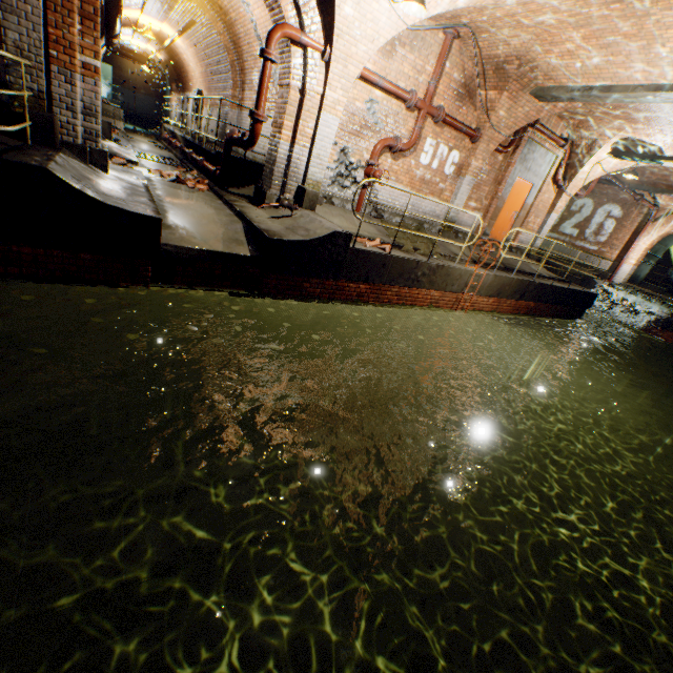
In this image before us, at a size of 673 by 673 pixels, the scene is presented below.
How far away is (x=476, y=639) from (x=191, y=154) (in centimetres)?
1537

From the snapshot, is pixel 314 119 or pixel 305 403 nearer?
pixel 314 119

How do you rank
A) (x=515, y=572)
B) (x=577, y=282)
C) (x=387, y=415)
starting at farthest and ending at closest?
1. (x=577, y=282)
2. (x=387, y=415)
3. (x=515, y=572)

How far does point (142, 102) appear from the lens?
1115 inches

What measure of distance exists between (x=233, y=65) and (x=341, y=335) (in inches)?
406

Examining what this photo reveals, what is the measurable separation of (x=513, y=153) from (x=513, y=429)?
9.38m

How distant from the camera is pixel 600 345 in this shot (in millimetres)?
17797

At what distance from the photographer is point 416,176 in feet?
30.8

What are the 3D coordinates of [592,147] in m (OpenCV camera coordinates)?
(8.44, -6.22, 11.09)

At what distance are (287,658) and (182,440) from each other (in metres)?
4.14

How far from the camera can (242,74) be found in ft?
36.4

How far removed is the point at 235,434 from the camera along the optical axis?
7551 mm

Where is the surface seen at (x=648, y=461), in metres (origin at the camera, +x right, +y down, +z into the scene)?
(12.71, 5.08, 13.72)

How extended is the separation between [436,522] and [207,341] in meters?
6.76

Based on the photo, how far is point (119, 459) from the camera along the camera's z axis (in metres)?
6.29

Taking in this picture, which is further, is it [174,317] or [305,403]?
[305,403]

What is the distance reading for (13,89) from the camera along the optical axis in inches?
197

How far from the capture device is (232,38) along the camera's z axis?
10.5 m

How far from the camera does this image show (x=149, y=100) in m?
28.5

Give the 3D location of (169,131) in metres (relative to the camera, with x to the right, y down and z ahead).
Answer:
(-8.33, -10.22, 16.81)

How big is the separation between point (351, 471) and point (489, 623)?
3.82m

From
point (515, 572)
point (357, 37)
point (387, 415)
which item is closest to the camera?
point (357, 37)

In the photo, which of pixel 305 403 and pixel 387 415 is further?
pixel 387 415
